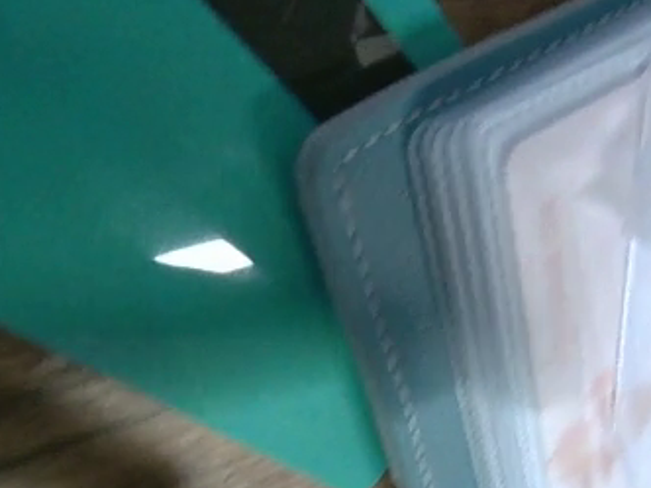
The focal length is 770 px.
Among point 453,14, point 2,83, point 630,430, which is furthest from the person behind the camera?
point 630,430

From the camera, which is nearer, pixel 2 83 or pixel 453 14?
pixel 2 83

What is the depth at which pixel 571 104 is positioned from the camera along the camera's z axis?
83mm

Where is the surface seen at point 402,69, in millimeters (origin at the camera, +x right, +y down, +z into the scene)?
(9, -20, 88)

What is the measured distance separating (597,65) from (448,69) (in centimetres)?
1.7

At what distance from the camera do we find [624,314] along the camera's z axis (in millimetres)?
100

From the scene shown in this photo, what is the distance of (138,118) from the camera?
0.248ft

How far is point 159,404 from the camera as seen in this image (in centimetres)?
9.1

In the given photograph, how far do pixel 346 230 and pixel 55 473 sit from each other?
0.04 m

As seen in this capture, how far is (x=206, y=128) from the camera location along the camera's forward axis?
0.260ft

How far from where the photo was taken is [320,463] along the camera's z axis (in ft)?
0.35

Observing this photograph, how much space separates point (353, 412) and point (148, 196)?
0.04 meters

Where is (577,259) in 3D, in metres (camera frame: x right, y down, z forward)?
(0.031, 0.002, 0.090)

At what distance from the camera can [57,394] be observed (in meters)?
0.08

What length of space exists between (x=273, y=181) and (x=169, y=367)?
0.02 metres

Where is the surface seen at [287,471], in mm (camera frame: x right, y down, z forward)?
(-5, 31, 105)

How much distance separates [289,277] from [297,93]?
21mm

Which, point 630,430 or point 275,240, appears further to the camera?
point 630,430

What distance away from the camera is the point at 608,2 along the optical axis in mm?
92

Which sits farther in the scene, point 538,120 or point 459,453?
point 459,453

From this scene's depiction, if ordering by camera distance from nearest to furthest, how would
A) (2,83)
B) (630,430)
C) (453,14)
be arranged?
(2,83)
(453,14)
(630,430)

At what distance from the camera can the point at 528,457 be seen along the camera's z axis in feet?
0.33

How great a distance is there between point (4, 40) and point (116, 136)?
1.2cm
